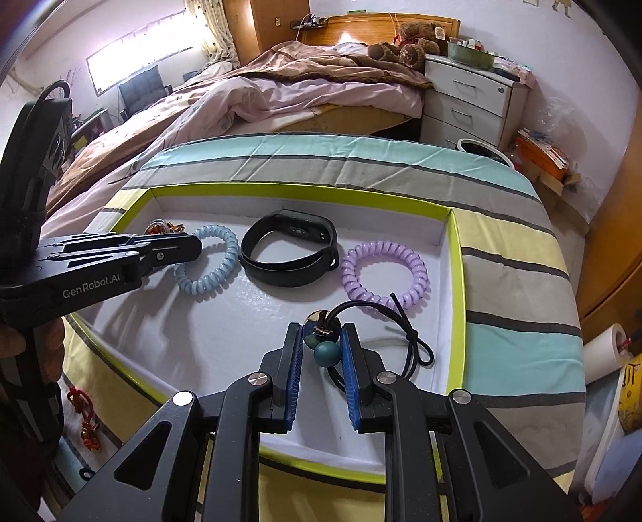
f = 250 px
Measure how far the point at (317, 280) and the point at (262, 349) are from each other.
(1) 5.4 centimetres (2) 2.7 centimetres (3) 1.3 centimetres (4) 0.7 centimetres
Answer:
1
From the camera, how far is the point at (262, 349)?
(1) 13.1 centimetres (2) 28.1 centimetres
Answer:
1
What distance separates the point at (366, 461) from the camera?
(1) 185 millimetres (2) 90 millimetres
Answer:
2
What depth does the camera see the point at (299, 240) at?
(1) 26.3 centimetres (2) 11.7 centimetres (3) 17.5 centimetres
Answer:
3
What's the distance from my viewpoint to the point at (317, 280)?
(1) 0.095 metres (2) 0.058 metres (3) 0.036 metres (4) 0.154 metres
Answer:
4
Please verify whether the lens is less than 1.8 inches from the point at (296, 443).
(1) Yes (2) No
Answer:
2
